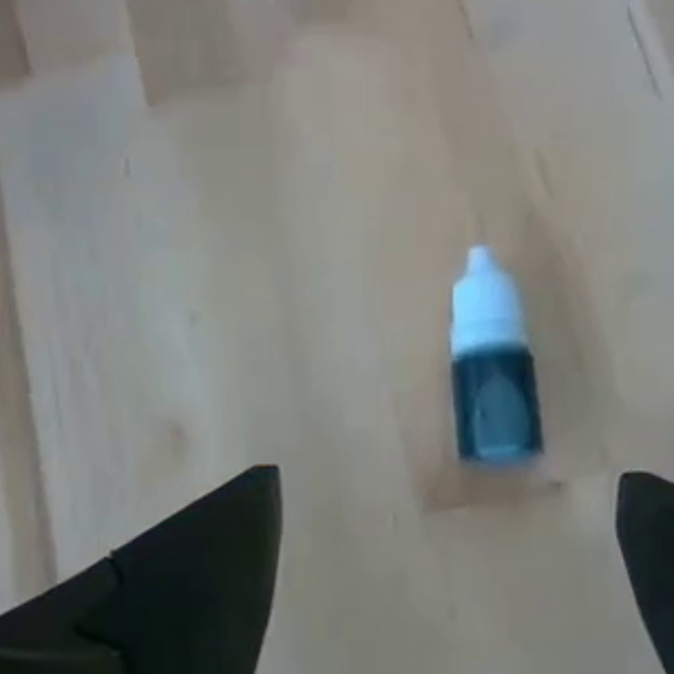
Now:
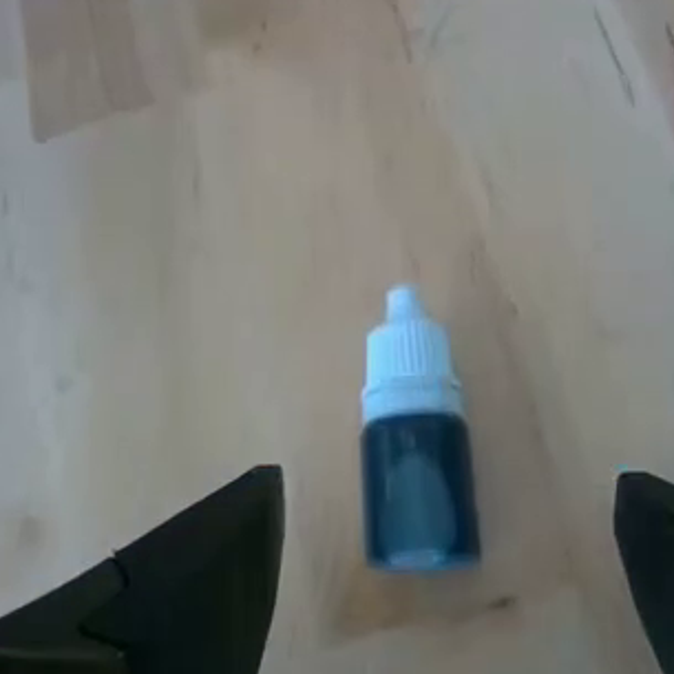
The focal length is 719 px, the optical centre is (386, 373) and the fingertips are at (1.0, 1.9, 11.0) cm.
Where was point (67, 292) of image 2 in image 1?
[189, 240]
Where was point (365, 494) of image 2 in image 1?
[457, 408]
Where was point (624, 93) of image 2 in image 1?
[650, 83]
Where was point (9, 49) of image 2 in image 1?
[115, 22]
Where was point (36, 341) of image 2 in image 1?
[166, 281]
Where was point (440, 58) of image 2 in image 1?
[500, 51]
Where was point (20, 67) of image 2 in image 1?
[127, 39]
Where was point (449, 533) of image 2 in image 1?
[524, 434]
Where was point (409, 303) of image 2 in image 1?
[486, 260]
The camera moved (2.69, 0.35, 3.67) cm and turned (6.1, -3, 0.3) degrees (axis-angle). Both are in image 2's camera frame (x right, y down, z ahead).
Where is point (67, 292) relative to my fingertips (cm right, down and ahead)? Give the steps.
Same point in image 1: (189, 240)
Lens distortion: small
Corrected for the turn = (189, 240) rotated by (-6.1, 3, -0.3) degrees = (231, 320)
Disparity in x = 231 - 67 = 164 px
Pixels from centre = 231 - 386 = -155 px
Depth = (focal length * move right - pixels from centre * move ahead) / disparity = (719 * 2.69 - (-155) * 3.67) / 164 = (1934.11 - (-568.85)) / 164 = 2502.96 / 164 = 15.3 cm
Right of the camera = (x - centre x) * depth / focal length = (67 - 386) * 15.3 / 719 = -6.8 cm
Down from the camera = (y - centre y) * depth / focal length = (292 - 373) * 15.3 / 719 = -1.7 cm
Offset = (right, down, depth) - fingertips = (-6.8, -1.7, 15.3) - (1.0, 1.9, 11.0) = (-7.8, -3.6, 4.3) cm
Between the fingers? no
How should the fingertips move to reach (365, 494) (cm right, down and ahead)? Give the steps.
Same point in image 1: (457, 408)
Lens distortion: small
Corrected for the turn = (457, 408) rotated by (-6.1, 3, -0.3) degrees = (497, 485)
Disparity in x = 497 - 365 = 132 px
Pixels from centre = 497 - 386 = 111 px
Depth = (focal length * move right - pixels from centre * move ahead) / disparity = (719 * 2.69 - 111 * 3.67) / 132 = (1934.11 - 407.37) / 132 = 1526.74 / 132 = 11.6 cm
Right of the camera = (x - centre x) * depth / focal length = (365 - 386) * 11.6 / 719 = -0.3 cm
Down from the camera = (y - centre y) * depth / focal length = (494 - 373) * 11.6 / 719 = 2.0 cm
Offset = (right, down, depth) - fingertips = (-0.3, 2.0, 11.6) - (1.0, 1.9, 11.0) = (-1.3, 0.1, 0.6) cm
Between the fingers? yes
